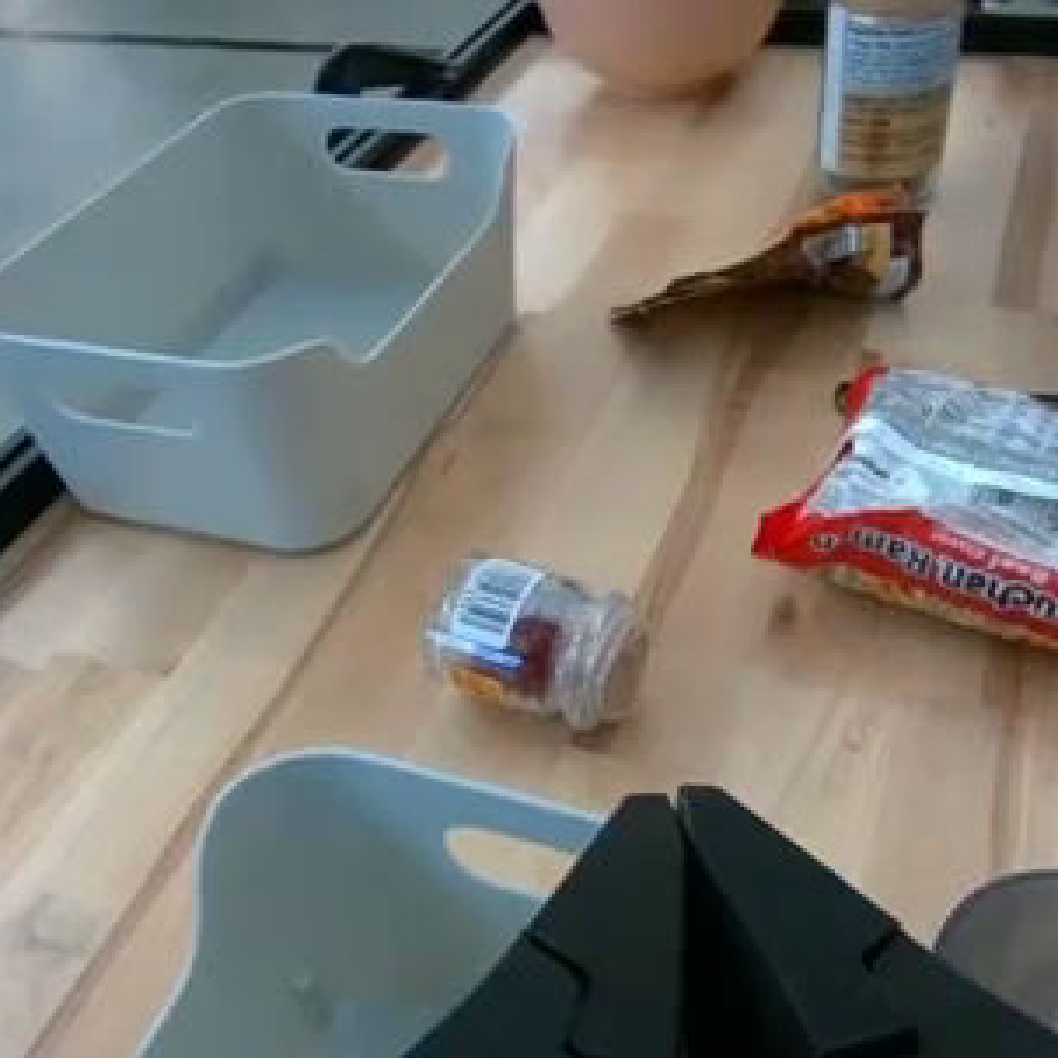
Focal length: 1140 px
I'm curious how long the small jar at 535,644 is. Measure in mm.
About 60 mm.

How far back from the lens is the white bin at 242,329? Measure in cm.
About 49 cm.

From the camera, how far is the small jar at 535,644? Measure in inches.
About 12 in.

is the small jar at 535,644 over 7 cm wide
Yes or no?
No.

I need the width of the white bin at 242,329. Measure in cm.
About 21 cm.

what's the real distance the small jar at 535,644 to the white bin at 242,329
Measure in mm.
About 263 mm.

